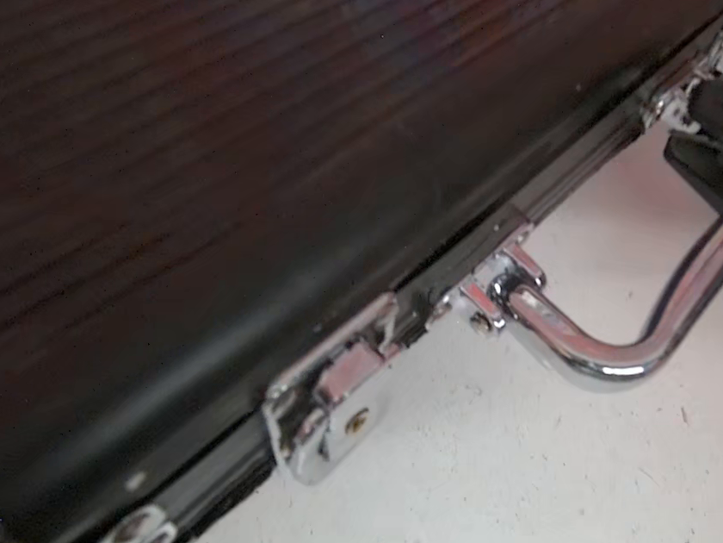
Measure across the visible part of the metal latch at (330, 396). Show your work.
Real size ~ 2.9 cm
Opposite edges: (273, 454), (394, 333)
Apparent size = sqrt((394 - 273)**2 + (454 - 333)**2) = 171 px
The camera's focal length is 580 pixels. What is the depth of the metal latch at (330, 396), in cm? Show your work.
Depth = focal length * real size / apparent size = 580 * 2.9 / 171 = 9.8 cm
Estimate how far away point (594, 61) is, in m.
0.130
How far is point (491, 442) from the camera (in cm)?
23.5
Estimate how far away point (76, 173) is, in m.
0.083
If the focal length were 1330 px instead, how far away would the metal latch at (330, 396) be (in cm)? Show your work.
Depth = focal length * real size / apparent size = 1330 * 2.9 / 171 = 22.6 cm
